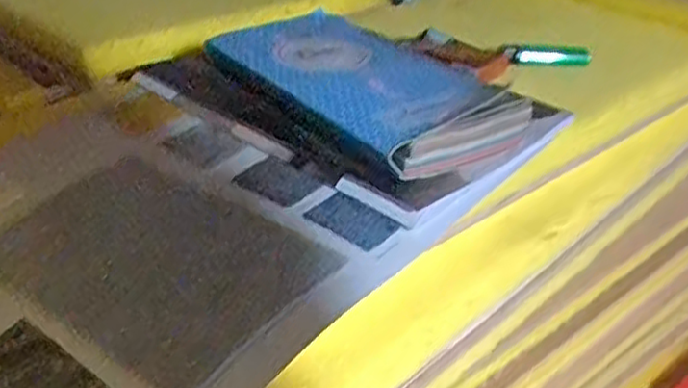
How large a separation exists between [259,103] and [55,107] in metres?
0.17

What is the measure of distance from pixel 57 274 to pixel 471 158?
261 mm

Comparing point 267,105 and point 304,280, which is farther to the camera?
point 267,105

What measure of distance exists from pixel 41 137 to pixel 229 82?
0.467 feet

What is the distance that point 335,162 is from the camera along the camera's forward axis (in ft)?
1.51

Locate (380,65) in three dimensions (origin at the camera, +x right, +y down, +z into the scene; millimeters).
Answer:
(27, -94, 524)

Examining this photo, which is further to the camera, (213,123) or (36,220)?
(213,123)

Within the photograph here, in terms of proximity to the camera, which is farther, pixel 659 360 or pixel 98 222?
pixel 659 360

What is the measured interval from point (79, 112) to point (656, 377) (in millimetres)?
1144

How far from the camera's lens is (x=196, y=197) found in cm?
45.1

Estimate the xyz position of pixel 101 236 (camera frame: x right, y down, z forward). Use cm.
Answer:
(-14.8, 2.6, 43.4)

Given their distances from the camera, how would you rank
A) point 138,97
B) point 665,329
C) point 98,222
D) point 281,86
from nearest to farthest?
point 98,222 < point 281,86 < point 138,97 < point 665,329

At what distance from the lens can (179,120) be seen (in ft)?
1.73

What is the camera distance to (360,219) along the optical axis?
1.419 feet

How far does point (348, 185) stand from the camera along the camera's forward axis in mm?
448

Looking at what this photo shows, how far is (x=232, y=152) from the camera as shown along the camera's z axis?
1.601ft

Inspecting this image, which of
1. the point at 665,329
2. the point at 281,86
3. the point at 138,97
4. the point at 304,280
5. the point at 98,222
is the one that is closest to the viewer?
the point at 304,280

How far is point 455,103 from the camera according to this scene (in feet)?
1.48

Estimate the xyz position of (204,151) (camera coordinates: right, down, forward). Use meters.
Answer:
(-0.095, -0.029, 0.488)

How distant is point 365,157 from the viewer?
0.44 m

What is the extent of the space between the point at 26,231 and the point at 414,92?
261 mm

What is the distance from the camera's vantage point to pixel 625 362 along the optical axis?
1.25m

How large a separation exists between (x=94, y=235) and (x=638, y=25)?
22.62 inches
